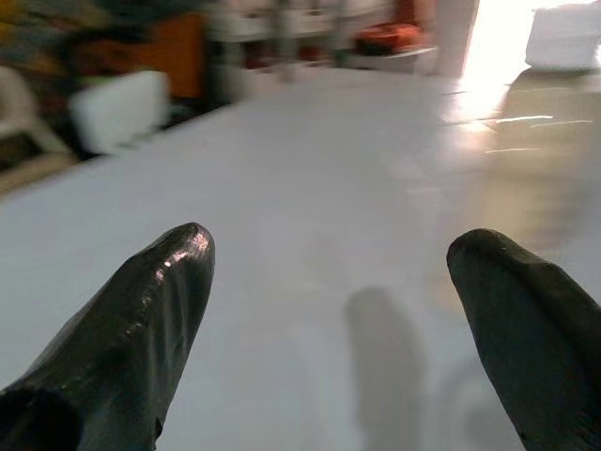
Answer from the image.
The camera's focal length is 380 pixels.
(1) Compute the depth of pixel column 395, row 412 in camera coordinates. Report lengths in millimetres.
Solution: 144 mm
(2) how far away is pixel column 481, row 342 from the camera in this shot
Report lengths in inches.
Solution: 3.4 in
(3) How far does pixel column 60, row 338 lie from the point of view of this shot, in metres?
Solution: 0.061 m
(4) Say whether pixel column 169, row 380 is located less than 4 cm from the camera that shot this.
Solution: No
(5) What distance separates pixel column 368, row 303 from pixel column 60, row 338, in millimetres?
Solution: 150 mm
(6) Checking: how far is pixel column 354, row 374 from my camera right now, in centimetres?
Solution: 15.8 cm
